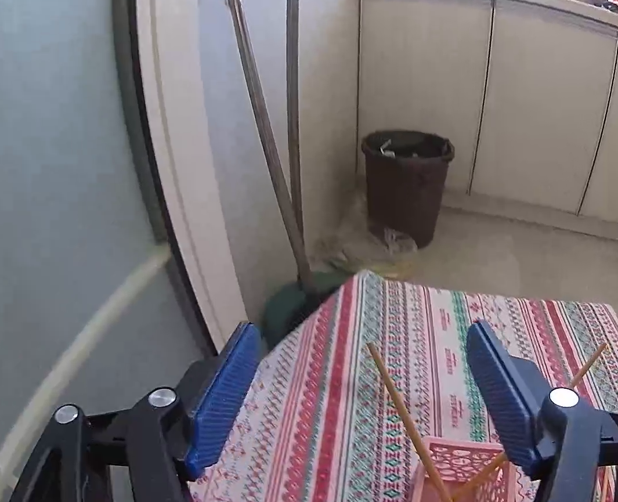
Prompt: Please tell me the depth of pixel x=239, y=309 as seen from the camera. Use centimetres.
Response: About 46.2 centimetres

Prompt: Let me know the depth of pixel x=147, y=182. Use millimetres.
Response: About 287 millimetres

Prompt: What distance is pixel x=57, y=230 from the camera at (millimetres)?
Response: About 212 millimetres

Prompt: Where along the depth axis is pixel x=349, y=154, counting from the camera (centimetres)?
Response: About 111.5 centimetres

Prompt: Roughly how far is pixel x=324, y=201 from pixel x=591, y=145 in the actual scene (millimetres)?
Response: About 860 millimetres

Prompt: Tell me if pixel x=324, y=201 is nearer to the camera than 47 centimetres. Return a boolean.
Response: False

